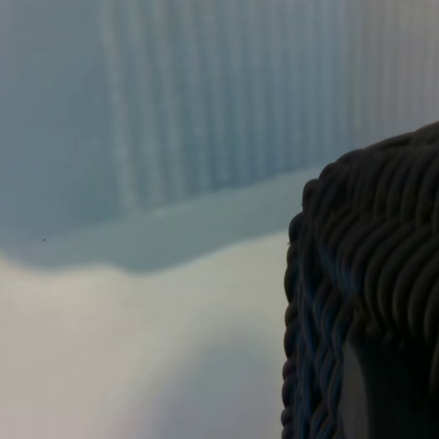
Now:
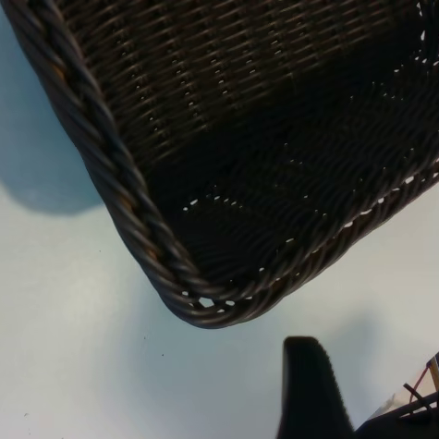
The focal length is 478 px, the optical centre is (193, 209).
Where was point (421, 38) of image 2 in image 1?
out of view
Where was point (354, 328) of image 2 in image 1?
out of view
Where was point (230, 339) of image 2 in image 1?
out of view
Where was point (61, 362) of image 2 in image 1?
out of view
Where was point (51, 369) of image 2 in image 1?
out of view
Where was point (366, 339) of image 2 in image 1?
out of view
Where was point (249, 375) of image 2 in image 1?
out of view
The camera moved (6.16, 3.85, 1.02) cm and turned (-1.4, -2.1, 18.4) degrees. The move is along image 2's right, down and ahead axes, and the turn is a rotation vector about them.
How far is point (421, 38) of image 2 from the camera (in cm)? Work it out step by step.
Match in image 1: out of view, so can't triangulate
Depth by eye ≈ 20.5 cm
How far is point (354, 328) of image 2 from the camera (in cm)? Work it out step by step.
Match in image 1: out of view, so can't triangulate
Depth by eye ≈ 27.7 cm
